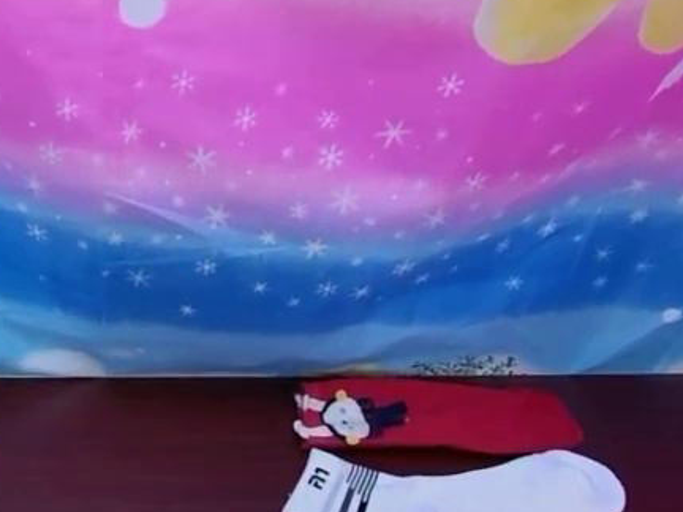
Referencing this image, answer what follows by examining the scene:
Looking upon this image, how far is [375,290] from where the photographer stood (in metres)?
0.603

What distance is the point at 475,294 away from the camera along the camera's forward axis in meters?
0.670

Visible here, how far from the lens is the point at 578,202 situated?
2.113 feet

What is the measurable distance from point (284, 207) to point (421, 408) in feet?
0.881

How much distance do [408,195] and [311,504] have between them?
0.265 metres

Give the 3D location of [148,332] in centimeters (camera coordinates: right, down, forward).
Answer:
(-15.8, 6.8, 60.1)

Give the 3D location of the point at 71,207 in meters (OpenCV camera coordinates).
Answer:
(-0.188, -0.041, 0.507)

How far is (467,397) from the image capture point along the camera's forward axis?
716 millimetres

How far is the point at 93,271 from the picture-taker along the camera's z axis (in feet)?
1.795

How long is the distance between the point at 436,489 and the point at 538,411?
0.542 feet

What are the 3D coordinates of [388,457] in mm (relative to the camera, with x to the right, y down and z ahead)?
(40, 185, 620)

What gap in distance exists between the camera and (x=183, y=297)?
1.882 feet

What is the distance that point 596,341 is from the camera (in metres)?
0.767

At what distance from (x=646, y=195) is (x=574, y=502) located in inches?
10.74

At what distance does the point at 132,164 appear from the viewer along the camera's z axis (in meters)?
0.487

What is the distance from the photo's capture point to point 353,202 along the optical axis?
0.535 meters

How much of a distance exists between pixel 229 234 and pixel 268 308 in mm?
87

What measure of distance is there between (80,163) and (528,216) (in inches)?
13.52
